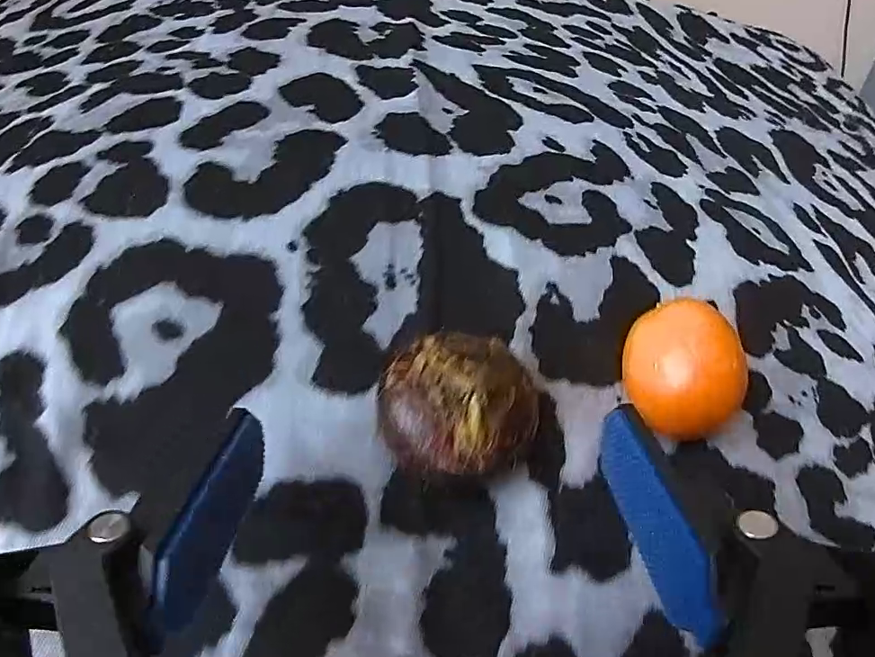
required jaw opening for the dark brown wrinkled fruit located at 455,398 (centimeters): 4.0
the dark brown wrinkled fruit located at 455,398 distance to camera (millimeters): 125
